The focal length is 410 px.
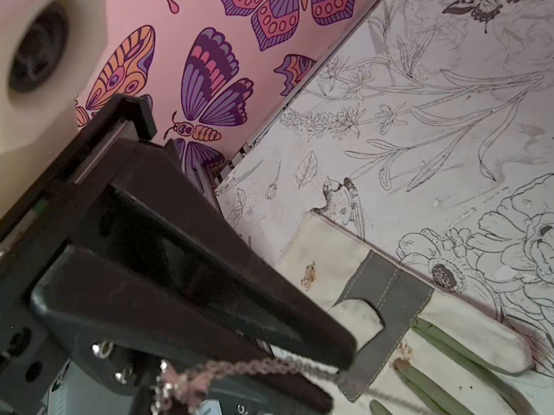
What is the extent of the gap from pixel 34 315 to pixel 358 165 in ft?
1.477

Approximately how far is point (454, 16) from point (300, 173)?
230 millimetres

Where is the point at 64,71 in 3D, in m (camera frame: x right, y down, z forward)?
(-0.043, -0.026, 0.074)

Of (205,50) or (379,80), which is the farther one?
(205,50)

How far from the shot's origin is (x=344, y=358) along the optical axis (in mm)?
119

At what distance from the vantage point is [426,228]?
0.439 metres

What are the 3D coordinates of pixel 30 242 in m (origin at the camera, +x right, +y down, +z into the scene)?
(-0.067, 0.010, 0.100)

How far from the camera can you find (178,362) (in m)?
0.107

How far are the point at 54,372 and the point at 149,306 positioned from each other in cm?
5.2

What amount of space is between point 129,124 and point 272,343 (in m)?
0.083

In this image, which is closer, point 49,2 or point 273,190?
point 49,2

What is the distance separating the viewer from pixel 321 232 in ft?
1.656

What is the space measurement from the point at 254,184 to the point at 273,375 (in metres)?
0.526

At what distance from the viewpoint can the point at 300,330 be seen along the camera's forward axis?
11.9 cm

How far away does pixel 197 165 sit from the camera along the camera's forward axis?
745 millimetres

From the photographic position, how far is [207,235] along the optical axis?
0.117m

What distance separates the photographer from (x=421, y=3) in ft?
1.805

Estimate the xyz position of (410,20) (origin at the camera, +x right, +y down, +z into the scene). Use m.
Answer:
(0.153, -0.214, 0.552)

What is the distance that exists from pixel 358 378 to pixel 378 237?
0.129 metres

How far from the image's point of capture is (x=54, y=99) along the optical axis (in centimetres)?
7.4

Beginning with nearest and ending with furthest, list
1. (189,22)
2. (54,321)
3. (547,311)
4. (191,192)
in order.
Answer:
1. (54,321)
2. (191,192)
3. (547,311)
4. (189,22)

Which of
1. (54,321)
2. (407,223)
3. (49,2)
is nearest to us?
(49,2)

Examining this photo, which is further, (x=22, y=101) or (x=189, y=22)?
(x=189, y=22)
